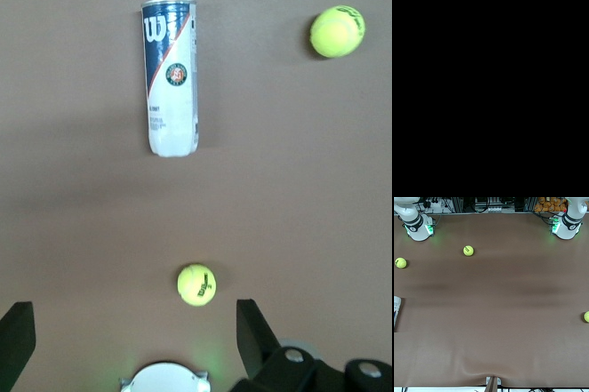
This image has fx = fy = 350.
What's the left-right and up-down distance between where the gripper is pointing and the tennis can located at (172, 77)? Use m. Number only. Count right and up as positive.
[0.033, 0.163]
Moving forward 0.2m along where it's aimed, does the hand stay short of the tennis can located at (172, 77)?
Yes.
